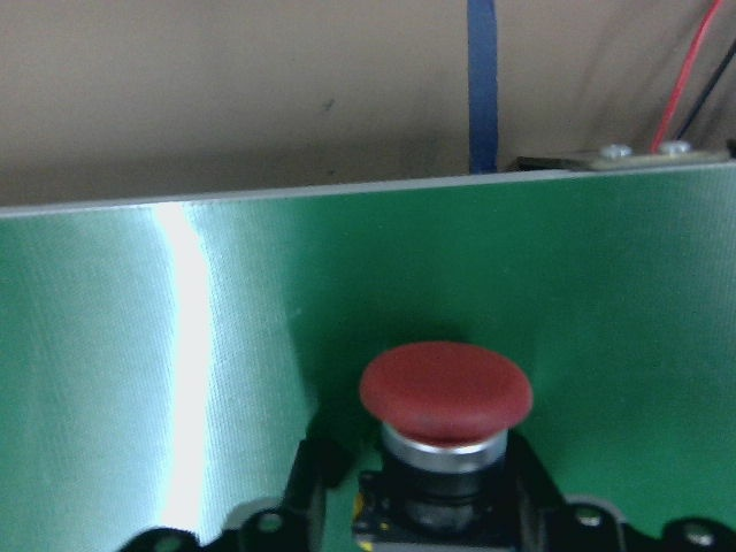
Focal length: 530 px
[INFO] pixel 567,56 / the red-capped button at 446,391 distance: 5.3 inches.
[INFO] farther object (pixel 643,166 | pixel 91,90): Pixel 91,90.
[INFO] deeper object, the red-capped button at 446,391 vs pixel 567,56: Pixel 567,56.
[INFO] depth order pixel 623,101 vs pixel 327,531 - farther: Pixel 623,101.
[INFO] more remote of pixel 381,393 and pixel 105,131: Pixel 105,131.
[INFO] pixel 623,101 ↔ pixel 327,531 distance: 6.9 inches.
